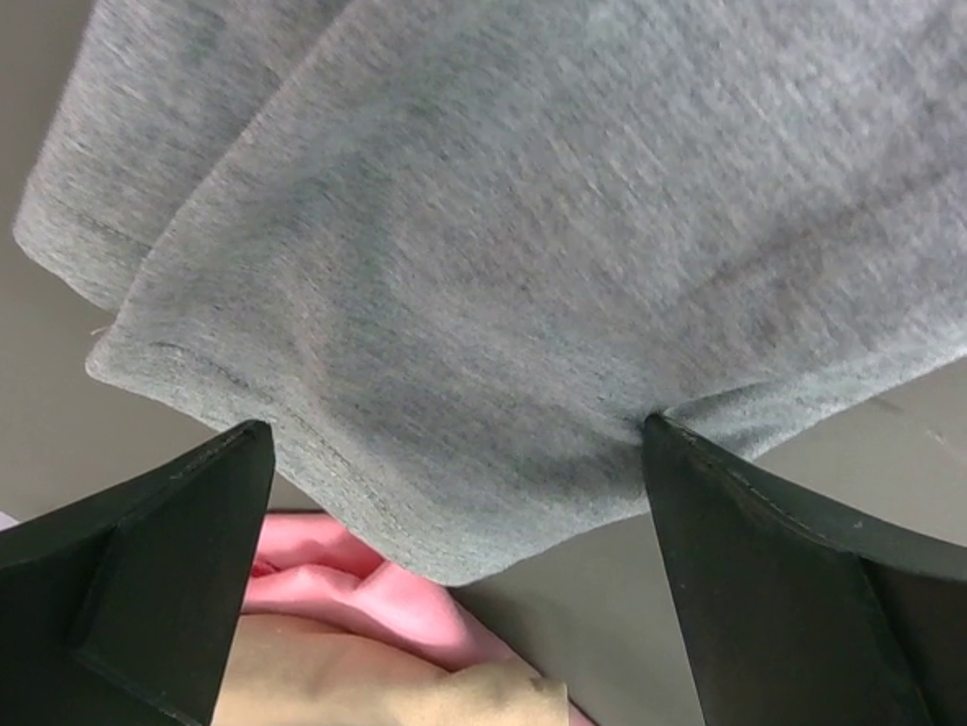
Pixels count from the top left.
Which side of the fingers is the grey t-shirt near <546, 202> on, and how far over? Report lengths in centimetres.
Right 1.5 centimetres.
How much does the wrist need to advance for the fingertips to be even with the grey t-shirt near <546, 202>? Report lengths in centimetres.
0.7 centimetres.
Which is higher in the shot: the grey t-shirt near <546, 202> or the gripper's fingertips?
The grey t-shirt near <546, 202>.
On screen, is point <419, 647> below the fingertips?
Yes.
